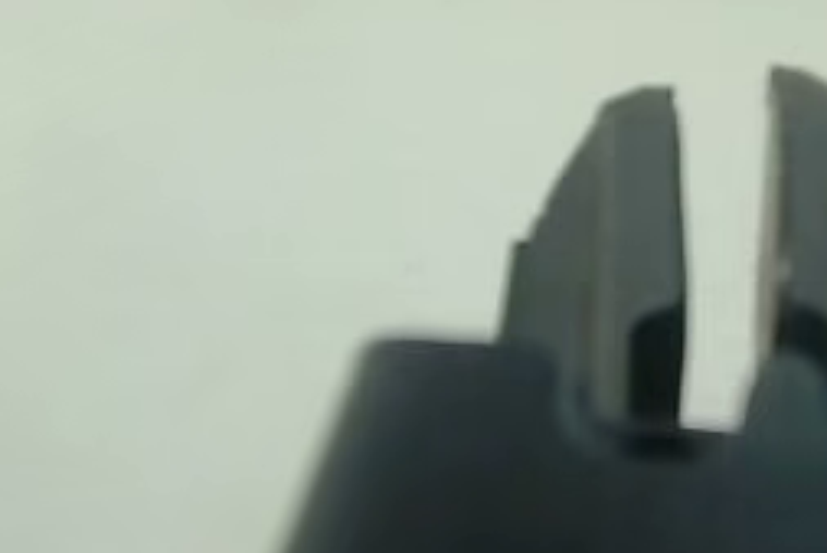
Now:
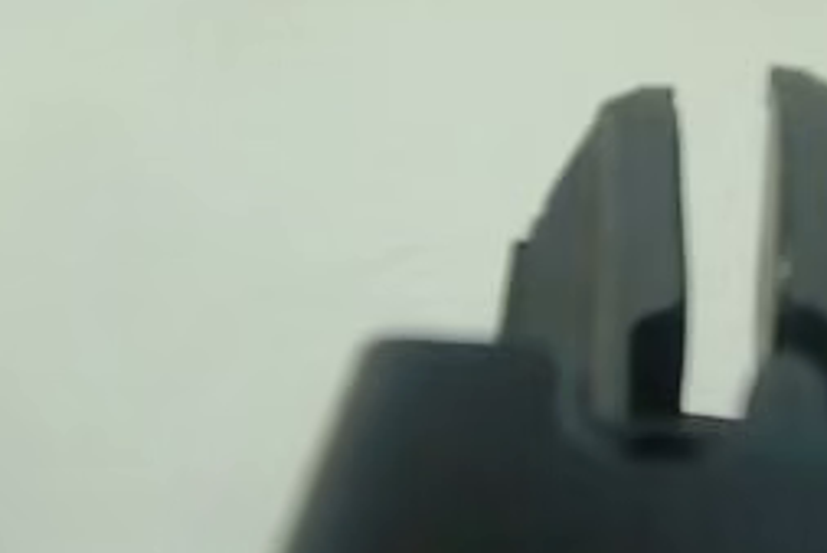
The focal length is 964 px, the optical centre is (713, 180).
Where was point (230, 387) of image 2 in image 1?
[230, 395]
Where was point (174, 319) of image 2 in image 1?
[176, 327]
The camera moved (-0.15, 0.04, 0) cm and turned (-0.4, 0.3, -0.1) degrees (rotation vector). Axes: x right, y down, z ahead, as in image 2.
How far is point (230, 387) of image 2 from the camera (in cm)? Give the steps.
Same point in image 1: (230, 395)
Lens distortion: small
Without the rotation = (230, 395) rotated by (0.4, -0.3, 0.1) degrees = (224, 388)
Disparity in x = 224 - 230 = -6 px, too small to triangulate
Depth by eye ≈ 22.4 cm
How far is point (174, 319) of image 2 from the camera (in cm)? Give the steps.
Same point in image 1: (176, 327)
Lens distortion: small
Without the rotation = (176, 327) rotated by (0.4, -0.3, 0.1) degrees = (170, 320)
Disparity in x = 170 - 174 = -4 px, too small to triangulate
Depth by eye ≈ 24.6 cm
